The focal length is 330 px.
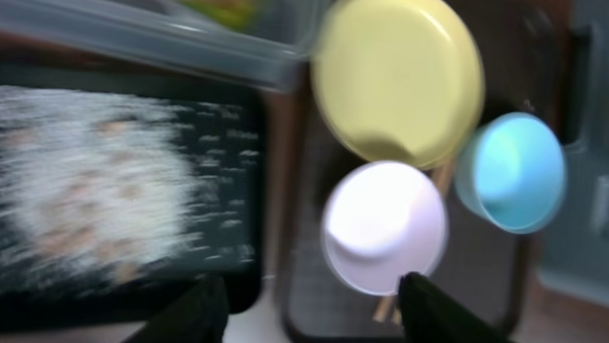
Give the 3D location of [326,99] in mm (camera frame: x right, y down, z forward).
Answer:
(22, -69, 316)

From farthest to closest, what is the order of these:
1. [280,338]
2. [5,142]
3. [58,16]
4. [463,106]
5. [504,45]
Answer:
[504,45] > [463,106] > [280,338] > [5,142] > [58,16]

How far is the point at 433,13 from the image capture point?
1.115 feet

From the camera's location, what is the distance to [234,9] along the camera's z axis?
0.265 meters

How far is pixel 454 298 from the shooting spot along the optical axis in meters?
0.367

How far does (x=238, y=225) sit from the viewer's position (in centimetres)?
30.2

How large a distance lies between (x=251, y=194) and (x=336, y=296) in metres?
0.135

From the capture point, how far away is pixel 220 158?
0.297 m

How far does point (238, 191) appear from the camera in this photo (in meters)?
0.302

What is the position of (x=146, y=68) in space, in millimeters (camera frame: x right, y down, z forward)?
(-130, -85, 273)

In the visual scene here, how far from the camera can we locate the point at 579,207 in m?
0.365

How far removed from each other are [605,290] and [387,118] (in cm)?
29.1

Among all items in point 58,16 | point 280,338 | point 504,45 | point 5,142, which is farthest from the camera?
point 504,45

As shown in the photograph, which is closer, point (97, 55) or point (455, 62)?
point (97, 55)

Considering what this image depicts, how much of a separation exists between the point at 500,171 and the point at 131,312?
40.6 cm

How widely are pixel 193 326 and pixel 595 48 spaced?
0.514 meters

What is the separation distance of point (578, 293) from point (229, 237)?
0.391m

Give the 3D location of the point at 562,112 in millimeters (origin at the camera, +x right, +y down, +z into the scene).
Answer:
(323, -73, 403)

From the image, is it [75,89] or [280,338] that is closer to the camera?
[75,89]

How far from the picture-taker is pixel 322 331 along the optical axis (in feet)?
1.065

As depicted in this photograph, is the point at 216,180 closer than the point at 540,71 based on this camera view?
Yes

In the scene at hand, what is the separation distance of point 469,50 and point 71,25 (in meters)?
0.355

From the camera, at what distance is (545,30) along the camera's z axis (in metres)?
0.397
